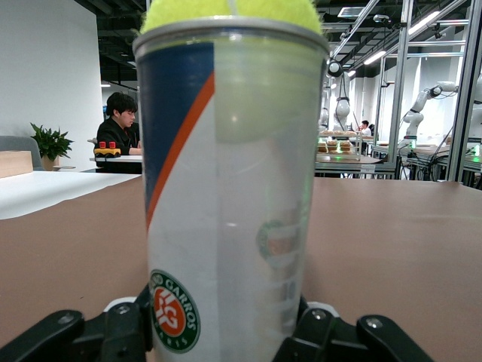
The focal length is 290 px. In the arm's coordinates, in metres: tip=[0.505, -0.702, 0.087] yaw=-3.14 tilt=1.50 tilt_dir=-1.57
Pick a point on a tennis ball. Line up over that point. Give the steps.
Tennis ball: at (300, 13)
Where the gripper would land: below the image
Offset right in the image ~ 0.026 m
Offset up in the image ~ -0.064 m, ignoring height (the point only appears above the landing spot because of the viewpoint)
Image right, in the arm's axes = (cos(yaw), sin(yaw)) = (cos(-3.14), sin(-3.14)) = (-1.000, -0.002)
Image up, in the arm's axes = (-sin(yaw), cos(yaw)) = (0.002, -1.000)
Move = offset right * image right + offset up * image up = 0.026 * (-1.000, -0.002) + (-0.064) * (0.002, -1.000) = (-0.026, 0.064) m
New position = tip + move = (0.505, -0.702) + (-0.026, 0.064) = (0.479, -0.638) m
Distance to move = sqrt((-0.026)**2 + 0.064**2) = 0.069 m
Lined up before the move (within 0.02 m)? 0.069 >= 0.02, so no
